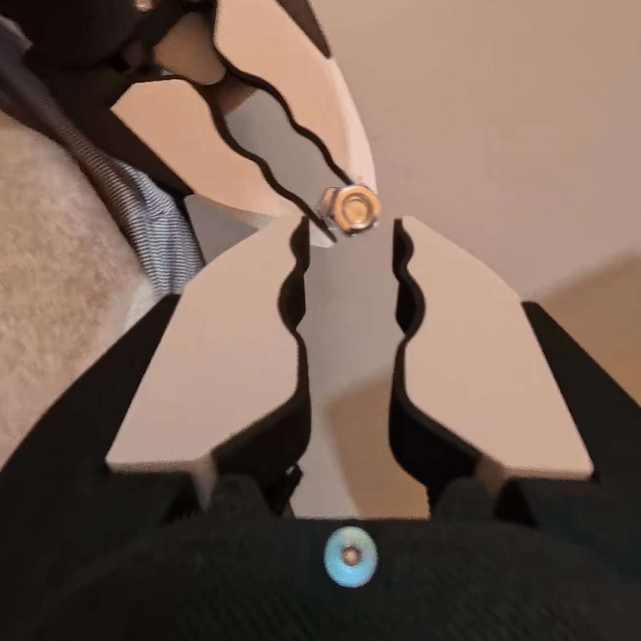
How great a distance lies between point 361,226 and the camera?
148 millimetres

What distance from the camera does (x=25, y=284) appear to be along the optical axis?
0.269 metres

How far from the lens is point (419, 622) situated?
0.051 m

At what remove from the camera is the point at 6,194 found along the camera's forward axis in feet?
0.884

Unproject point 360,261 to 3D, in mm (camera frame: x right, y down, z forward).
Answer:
(28, -43, 303)

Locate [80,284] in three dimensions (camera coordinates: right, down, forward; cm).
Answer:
(-14.0, -2.5, 27.7)

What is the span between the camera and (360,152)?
163mm

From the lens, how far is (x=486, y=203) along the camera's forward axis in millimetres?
295

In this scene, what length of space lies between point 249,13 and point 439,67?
0.590 ft

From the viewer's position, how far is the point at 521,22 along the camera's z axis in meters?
0.267

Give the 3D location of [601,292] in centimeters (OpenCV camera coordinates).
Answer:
(20.3, -2.3, 30.9)

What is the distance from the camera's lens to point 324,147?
163 mm

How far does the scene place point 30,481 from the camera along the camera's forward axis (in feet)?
0.225

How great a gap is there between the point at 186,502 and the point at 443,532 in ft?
0.115
